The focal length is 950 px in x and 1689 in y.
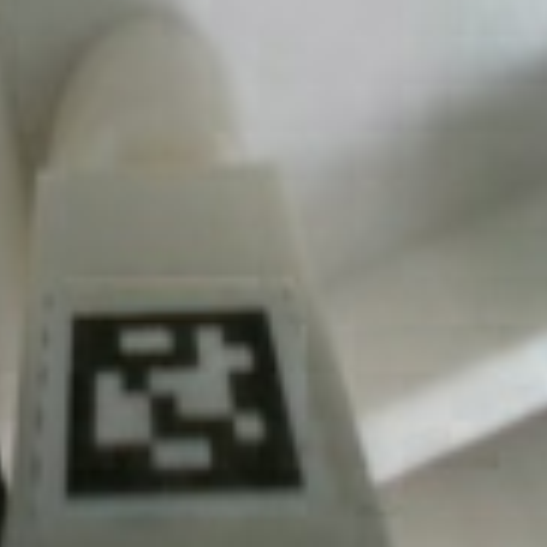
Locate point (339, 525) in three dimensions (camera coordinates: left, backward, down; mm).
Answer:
(-5, -77, 11)

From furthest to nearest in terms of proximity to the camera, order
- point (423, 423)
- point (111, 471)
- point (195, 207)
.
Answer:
point (423, 423) > point (195, 207) > point (111, 471)

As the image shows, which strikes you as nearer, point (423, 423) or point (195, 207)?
point (195, 207)

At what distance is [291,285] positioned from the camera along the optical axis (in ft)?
0.31

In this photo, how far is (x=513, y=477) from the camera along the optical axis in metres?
0.16

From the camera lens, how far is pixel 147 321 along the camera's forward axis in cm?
8.9

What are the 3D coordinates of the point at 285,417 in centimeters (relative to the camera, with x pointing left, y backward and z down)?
(-0.1, -8.3, 0.7)

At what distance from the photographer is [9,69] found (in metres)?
0.15

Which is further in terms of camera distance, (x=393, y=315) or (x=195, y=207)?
(x=393, y=315)

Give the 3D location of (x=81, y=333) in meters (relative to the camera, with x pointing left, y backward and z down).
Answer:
(0.018, -0.088, 0.003)

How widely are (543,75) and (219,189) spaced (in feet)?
0.25

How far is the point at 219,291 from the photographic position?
93 millimetres

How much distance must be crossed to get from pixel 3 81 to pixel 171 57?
0.090 ft

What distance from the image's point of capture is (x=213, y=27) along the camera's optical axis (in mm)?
150

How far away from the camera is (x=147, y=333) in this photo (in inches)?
3.49

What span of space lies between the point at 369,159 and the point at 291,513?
0.283 feet

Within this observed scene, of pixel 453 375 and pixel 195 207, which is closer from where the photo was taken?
pixel 195 207

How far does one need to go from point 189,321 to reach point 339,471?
0.02 meters

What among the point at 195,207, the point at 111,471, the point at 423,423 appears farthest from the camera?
the point at 423,423

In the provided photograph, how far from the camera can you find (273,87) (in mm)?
154

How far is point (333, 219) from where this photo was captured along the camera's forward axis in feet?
0.53
